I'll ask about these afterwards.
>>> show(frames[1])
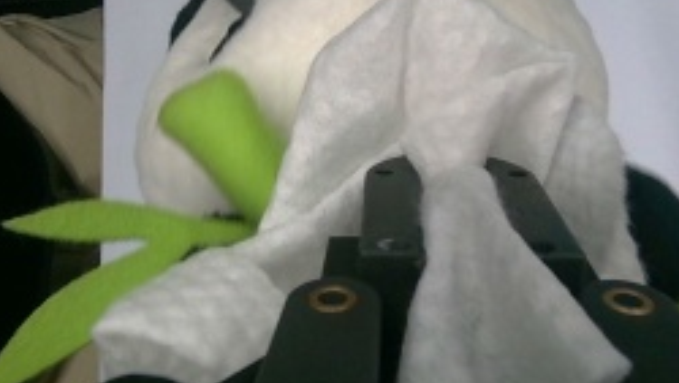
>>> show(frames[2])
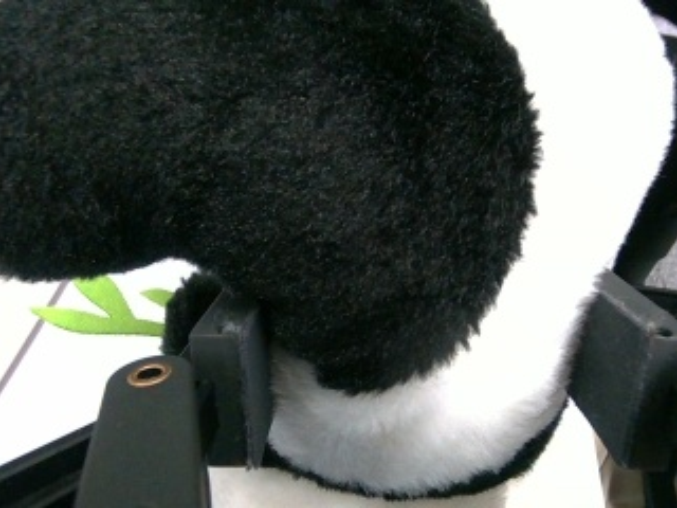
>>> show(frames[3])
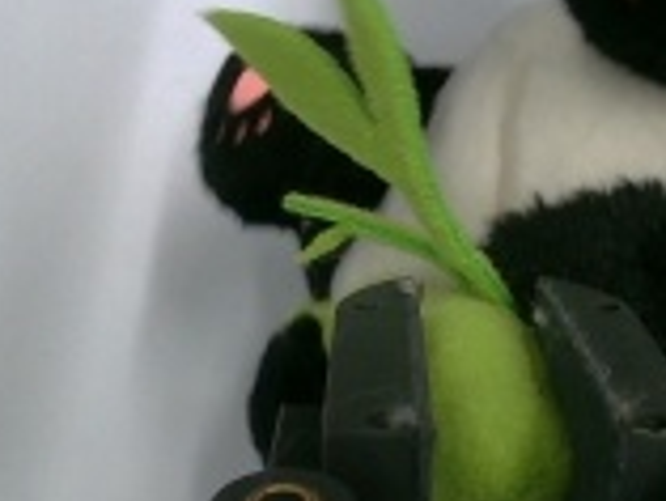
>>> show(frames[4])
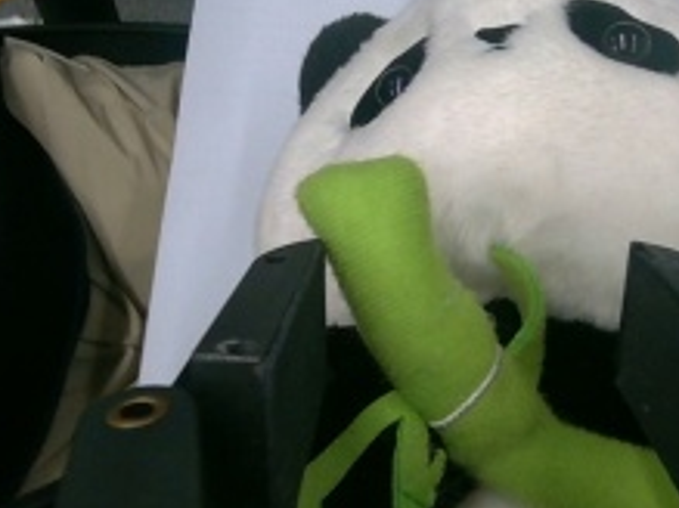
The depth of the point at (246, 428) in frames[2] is 7.7 centimeters.
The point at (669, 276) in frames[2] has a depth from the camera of 101.2 centimeters.
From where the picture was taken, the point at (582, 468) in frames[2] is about 23.2 centimeters away.
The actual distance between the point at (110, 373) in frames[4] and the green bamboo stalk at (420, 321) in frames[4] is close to 32.0 centimeters.
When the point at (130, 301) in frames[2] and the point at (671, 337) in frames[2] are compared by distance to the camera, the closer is the point at (671, 337) in frames[2].
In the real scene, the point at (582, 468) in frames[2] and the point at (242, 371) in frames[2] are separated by 23.4 centimeters, point to point.
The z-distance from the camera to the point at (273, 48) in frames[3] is 15.2 centimeters.
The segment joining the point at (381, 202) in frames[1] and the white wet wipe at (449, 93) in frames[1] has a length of 3.0 centimeters.
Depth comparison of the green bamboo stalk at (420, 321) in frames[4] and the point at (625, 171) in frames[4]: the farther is the point at (625, 171) in frames[4].
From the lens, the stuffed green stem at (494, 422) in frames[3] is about 9.0 centimeters away.
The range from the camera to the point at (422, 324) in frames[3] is 9.8 centimeters.
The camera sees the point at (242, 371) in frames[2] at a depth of 7.5 centimeters.
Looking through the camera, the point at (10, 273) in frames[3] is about 24.7 centimeters away.
